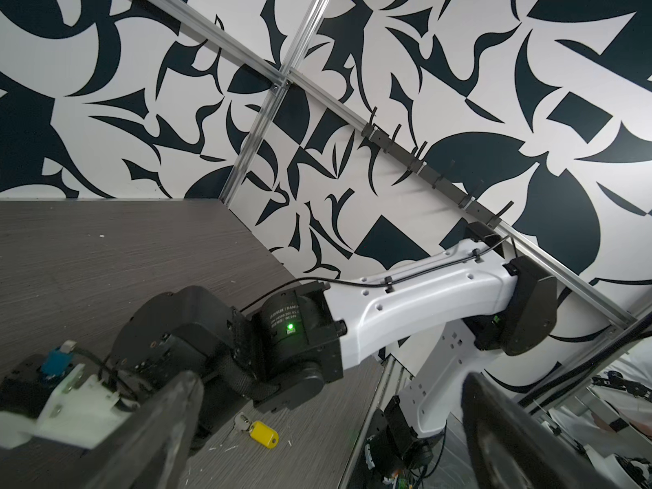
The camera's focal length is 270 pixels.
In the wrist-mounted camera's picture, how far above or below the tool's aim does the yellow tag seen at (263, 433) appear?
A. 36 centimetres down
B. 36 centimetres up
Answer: A
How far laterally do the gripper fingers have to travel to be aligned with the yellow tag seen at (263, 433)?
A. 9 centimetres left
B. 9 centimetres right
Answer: A
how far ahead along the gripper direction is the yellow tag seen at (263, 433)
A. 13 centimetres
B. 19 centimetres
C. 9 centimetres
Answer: B
